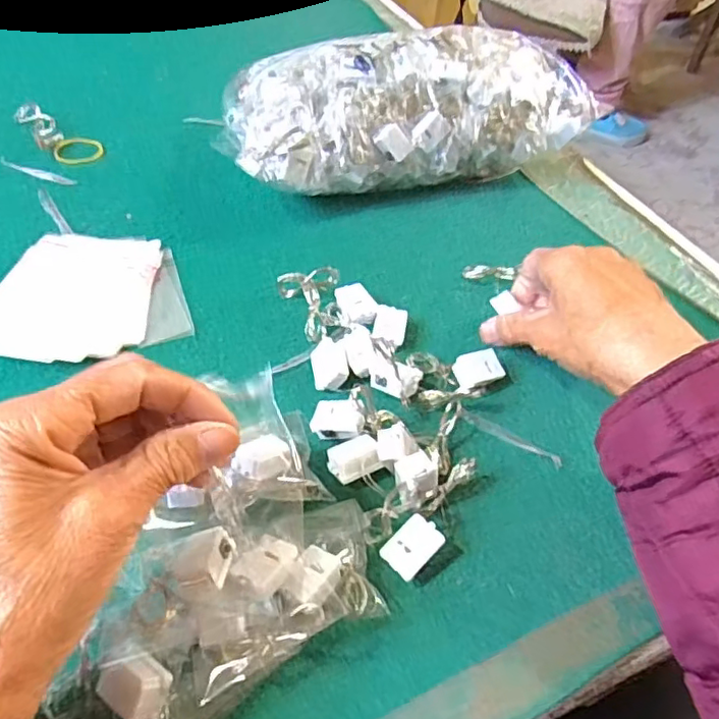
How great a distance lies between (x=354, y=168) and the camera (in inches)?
18.15

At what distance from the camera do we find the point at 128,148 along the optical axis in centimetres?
52.0

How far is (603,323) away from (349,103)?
25.3cm

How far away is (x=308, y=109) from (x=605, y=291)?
255 millimetres

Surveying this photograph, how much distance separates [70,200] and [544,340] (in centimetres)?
35.9

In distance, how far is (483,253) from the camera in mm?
457

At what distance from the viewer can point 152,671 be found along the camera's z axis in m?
0.240

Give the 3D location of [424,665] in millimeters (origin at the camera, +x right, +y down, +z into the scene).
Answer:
(29, 135, 272)

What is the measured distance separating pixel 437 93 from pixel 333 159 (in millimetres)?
96

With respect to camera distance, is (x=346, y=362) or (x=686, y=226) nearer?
(x=346, y=362)

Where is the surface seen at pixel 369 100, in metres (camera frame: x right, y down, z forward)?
(0.007, -0.189, 0.451)

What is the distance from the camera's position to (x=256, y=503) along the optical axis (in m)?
0.301

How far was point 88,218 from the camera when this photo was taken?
0.452 m

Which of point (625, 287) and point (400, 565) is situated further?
point (625, 287)

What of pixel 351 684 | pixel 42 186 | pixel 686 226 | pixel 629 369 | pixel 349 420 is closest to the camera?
pixel 351 684

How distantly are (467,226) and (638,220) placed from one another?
146mm

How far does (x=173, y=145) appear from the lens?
52.8 centimetres

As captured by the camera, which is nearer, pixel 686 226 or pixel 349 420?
pixel 349 420

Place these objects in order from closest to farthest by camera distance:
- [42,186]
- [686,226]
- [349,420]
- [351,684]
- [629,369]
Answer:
[351,684] < [629,369] < [349,420] < [42,186] < [686,226]

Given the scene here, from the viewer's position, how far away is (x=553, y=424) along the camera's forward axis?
36.1 cm

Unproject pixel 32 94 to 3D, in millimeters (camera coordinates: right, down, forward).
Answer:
(-302, -245, 569)

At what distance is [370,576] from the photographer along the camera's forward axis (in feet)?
0.967
